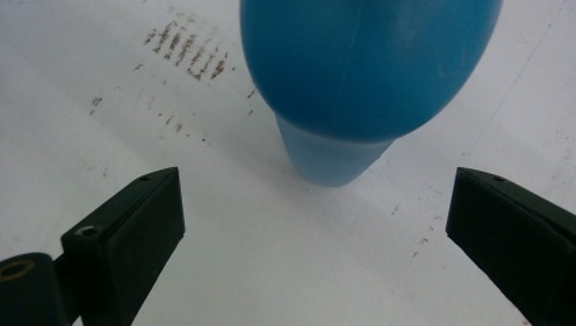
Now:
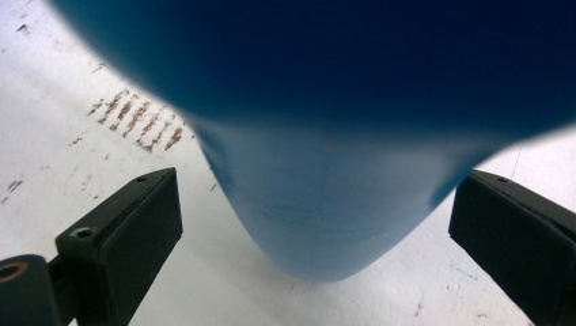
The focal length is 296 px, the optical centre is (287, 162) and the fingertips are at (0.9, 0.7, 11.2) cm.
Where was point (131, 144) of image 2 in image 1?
[183, 72]
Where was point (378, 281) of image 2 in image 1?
[369, 190]
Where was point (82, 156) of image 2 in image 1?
[144, 80]
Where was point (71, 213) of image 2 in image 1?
[143, 126]
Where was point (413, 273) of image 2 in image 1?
[395, 187]
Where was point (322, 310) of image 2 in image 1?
[327, 206]
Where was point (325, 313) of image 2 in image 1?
[329, 208]
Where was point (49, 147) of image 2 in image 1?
[117, 70]
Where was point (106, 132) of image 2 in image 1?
[162, 60]
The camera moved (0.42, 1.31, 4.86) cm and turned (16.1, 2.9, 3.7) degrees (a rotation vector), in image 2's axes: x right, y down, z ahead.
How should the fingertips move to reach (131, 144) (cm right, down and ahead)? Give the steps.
In image 1: (183, 72)
Lens distortion: small
Without the rotation = (183, 72) rotated by (-16.1, -2.9, -3.7) degrees = (168, 164)
Disparity in x = 168 - 131 = 37 px
Pixels from centre = 168 - 287 = -119 px
Depth = (focal length * move right - pixels from centre * move ahead) / disparity = (296 * 0.42 - (-119) * 4.86) / 37 = (124.32 - (-578.34)) / 37 = 702.66 / 37 = 19.0 cm
Right of the camera = (x - centre x) * depth / focal length = (131 - 287) * 19.0 / 296 = -10.0 cm
Down from the camera = (y - centre y) * depth / focal length = (144 - 162) * 19.0 / 296 = -1.2 cm
From the fingertips = (right, down, depth) - fingertips = (-10.0, -1.2, 19.0) - (0.9, 0.7, 11.2) = (-10.9, -1.9, 7.8) cm
Would the fingertips close on that exact spot? no
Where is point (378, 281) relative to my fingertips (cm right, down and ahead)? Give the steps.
In image 1: (369, 190)
Lens distortion: small
Without the rotation = (369, 190) rotated by (-16.1, -2.9, -3.7) degrees = (362, 272)
Disparity in x = 362 - 378 = -16 px
Pixels from centre = 362 - 287 = 75 px
Depth = (focal length * move right - pixels from centre * move ahead) / disparity = (296 * 0.42 - 75 * 4.86) / (-16) = (124.32 - 364.5) / (-16) = -240.18 / (-16) = 15.0 cm
Right of the camera = (x - centre x) * depth / focal length = (378 - 287) * 15.0 / 296 = 4.6 cm
Down from the camera = (y - centre y) * depth / focal length = (281 - 162) * 15.0 / 296 = 6.0 cm
From the fingertips = (right, down, depth) - fingertips = (4.6, 6.0, 15.0) - (0.9, 0.7, 11.2) = (3.7, 5.3, 3.8) cm
Would the fingertips close on that exact spot? no
